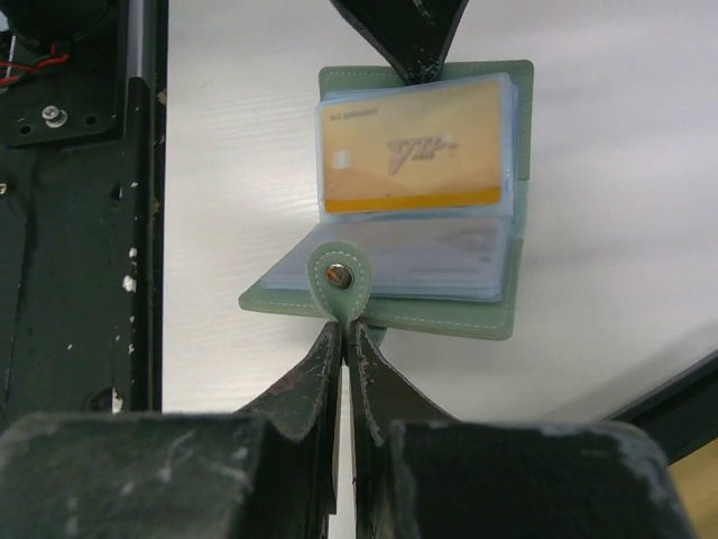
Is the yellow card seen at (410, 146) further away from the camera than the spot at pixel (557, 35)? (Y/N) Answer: N
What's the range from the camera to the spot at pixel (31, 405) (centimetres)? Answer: 21.8 centimetres
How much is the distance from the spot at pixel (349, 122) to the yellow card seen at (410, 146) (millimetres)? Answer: 32 millimetres
